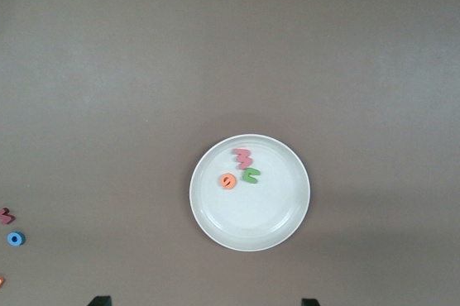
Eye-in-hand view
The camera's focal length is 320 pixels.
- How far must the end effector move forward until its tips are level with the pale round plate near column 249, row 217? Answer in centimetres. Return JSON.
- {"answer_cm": 39}
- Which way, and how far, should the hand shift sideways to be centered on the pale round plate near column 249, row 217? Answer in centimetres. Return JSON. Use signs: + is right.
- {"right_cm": 5}
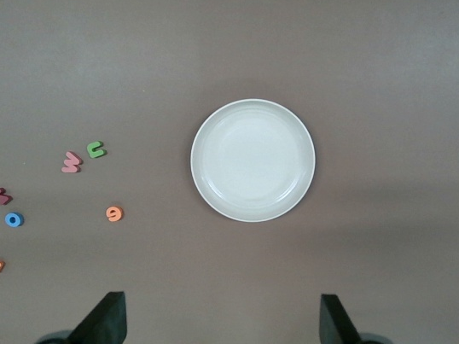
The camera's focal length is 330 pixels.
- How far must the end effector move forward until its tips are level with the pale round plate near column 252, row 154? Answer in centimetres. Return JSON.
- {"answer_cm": 39}
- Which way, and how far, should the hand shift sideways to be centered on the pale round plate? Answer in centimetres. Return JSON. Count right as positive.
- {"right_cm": 2}
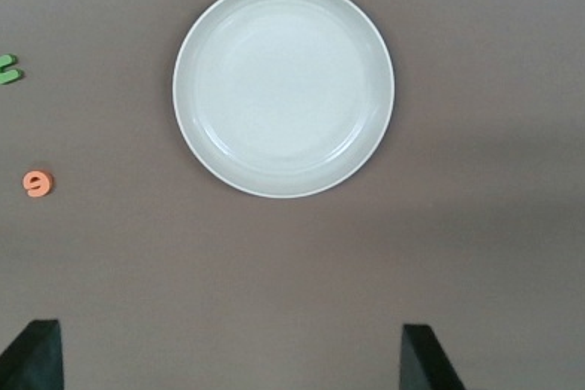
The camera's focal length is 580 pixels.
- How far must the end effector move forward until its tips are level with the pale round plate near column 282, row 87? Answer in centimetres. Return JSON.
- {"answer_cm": 38}
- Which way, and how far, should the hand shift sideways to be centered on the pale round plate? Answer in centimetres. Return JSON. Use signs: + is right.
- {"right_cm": 2}
